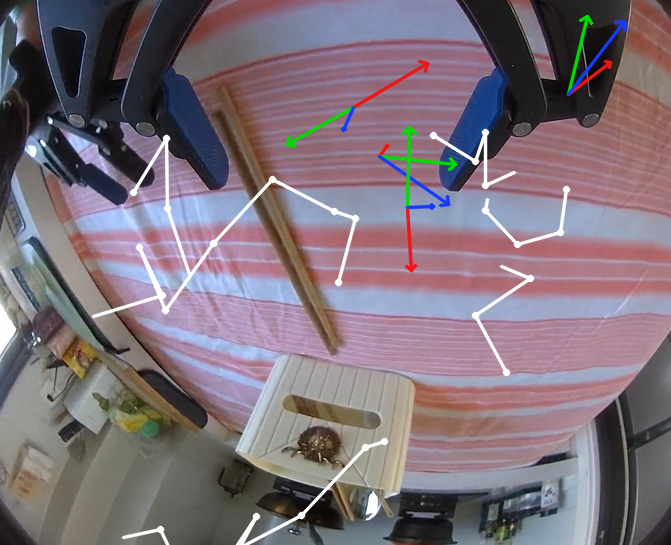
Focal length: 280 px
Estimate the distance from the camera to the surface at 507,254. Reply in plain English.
Depth: 0.157 m.
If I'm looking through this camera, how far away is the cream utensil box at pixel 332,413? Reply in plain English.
Depth: 0.242 m.
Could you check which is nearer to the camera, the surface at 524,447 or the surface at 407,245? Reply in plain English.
Pretty sure it's the surface at 407,245.
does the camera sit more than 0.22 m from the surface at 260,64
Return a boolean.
false
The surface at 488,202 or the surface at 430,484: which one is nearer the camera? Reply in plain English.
Closer: the surface at 488,202
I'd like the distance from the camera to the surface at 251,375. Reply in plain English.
Approximately 0.363 m.
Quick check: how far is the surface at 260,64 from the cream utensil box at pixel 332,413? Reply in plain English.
It's about 0.283 m.
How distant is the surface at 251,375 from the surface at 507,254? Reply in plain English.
Approximately 0.348 m.
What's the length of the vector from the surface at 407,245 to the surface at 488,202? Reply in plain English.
Roughly 0.060 m in a straight line.
